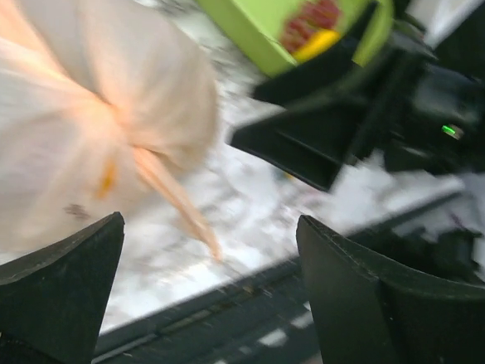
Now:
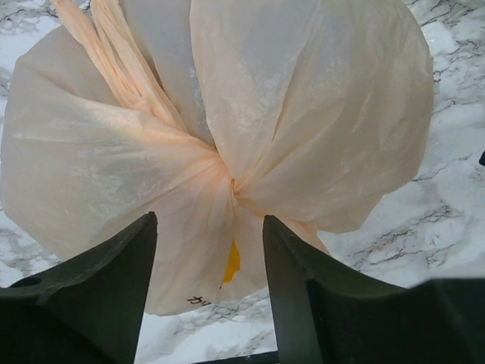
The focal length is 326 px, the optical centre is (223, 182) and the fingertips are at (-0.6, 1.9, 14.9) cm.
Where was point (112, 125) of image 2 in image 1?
[16, 54]
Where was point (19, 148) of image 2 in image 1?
out of view
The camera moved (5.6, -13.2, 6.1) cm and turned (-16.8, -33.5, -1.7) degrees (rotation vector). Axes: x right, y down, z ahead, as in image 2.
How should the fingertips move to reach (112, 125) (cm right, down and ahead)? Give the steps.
Same point in image 1: (16, 54)
Lens distortion: small
Corrected for the turn = (16, 54) rotated by (16.8, 33.5, 1.7) degrees = (222, -44)
Shift in y = -44 − 125 = -169 px
Pixels from centre = -44 − 182 = -226 px
Depth = (focal length × move down − pixels from centre × move ahead) / shift = (326 × (-13.2) − (-226) × 6.1) / (-169) = (-4303.2 − (-1378.6)) / (-169) = -2924.6 / (-169) = 17.3 cm
Right of the camera = (x − centre x) × depth / focal length = (112 − 223) × 17.3 / 326 = -5.9 cm
Down from the camera = (y − centre y) × depth / focal length = (125 − 182) × 17.3 / 326 = -3.0 cm
From the fingertips = (right, down, depth) − fingertips = (-5.9, -3.0, 17.3) − (-0.6, 1.9, 14.9) = (-5.3, -4.9, 2.4) cm
Would the fingertips close on that exact spot? no
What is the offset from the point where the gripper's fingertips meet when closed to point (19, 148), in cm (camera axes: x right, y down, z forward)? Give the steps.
Same point in image 1: out of view, so can't triangulate
Estimated depth ≈ 18.2 cm
Right of the camera = (x − centre x) × depth / focal length = (19 − 223) × 18.2 / 326 = -11.4 cm
Down from the camera = (y − centre y) × depth / focal length = (148 − 182) × 18.2 / 326 = -1.9 cm
From the fingertips = (right, down, depth) − fingertips = (-11.4, -1.9, 18.2) − (-0.6, 1.9, 14.9) = (-10.8, -3.8, 3.3) cm
Would the fingertips close on that exact spot? no
